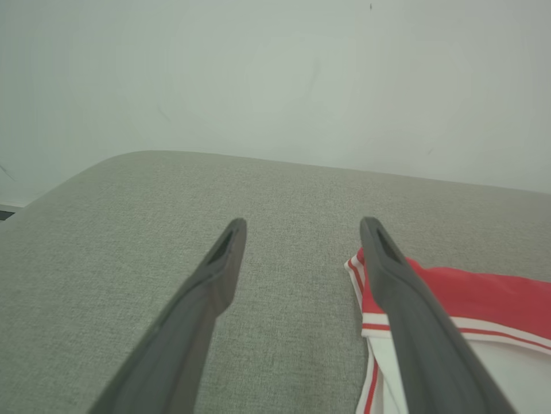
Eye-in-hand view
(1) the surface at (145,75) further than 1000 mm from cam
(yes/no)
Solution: No
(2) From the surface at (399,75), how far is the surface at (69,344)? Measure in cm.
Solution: 60.9
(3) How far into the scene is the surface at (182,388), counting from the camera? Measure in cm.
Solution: 6.1
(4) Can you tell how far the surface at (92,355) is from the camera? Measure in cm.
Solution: 18.3
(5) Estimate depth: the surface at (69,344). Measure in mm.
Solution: 190
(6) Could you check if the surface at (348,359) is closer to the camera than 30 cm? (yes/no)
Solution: Yes
